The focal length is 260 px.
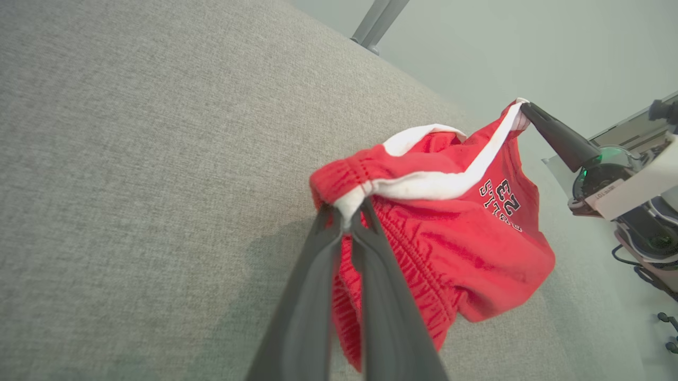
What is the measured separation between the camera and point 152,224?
11.3 cm

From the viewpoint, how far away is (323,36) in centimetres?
26.0

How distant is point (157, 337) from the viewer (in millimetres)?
99

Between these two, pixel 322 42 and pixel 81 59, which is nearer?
pixel 81 59

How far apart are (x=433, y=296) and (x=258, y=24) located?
0.790 ft

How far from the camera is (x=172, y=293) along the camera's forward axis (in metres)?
0.107

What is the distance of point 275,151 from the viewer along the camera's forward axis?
164 mm

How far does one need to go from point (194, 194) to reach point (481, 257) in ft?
0.575

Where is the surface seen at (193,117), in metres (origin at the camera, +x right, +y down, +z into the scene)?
(-0.083, -0.037, 0.145)

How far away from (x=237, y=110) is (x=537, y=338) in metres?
0.315

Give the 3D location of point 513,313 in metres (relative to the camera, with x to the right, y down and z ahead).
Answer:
(0.152, 0.114, 0.221)

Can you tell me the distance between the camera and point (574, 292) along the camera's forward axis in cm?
30.7

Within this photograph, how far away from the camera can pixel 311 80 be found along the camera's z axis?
0.710 ft

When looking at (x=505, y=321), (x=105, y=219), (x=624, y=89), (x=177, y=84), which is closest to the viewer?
(x=105, y=219)

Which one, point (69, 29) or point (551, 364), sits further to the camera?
point (551, 364)

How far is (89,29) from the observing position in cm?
13.5

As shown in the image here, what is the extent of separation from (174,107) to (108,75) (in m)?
0.035
